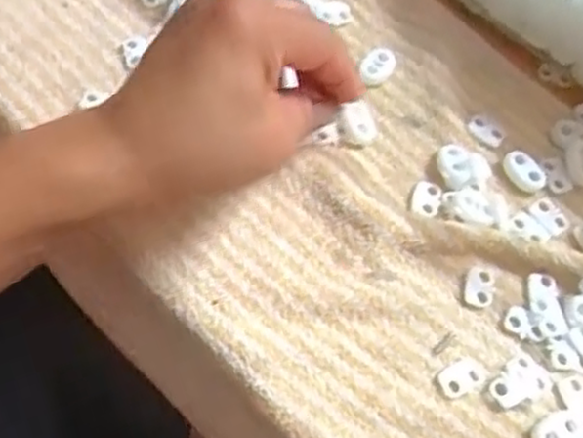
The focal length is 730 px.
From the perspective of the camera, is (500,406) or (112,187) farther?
(500,406)

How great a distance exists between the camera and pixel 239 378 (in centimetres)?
29.9

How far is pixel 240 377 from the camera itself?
0.298 meters

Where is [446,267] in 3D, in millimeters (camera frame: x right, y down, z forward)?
(70, 22, 330)

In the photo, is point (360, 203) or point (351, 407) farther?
point (360, 203)

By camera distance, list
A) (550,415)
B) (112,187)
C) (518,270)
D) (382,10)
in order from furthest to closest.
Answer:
1. (382,10)
2. (518,270)
3. (550,415)
4. (112,187)

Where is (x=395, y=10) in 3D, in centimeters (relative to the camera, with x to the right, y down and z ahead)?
(5.7, -11.4, 40.2)

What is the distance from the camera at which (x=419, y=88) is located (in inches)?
14.64

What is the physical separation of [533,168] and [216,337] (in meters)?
0.170

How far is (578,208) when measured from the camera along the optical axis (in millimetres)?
347

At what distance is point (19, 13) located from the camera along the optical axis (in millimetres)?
371

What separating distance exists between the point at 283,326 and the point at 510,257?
106 mm

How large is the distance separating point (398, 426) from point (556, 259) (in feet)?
0.334

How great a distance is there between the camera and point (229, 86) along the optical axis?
252mm

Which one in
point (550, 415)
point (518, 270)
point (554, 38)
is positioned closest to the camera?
point (550, 415)

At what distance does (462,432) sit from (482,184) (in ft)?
0.376

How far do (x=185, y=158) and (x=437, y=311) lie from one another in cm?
13.0

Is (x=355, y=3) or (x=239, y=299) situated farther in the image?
(x=355, y=3)

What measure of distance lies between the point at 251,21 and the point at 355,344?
5.40 inches

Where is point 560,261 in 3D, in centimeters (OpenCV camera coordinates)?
(11.8, 1.9, 32.2)

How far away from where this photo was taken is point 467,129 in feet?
1.178

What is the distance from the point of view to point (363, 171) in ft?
1.138

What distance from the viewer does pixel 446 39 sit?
0.389 meters
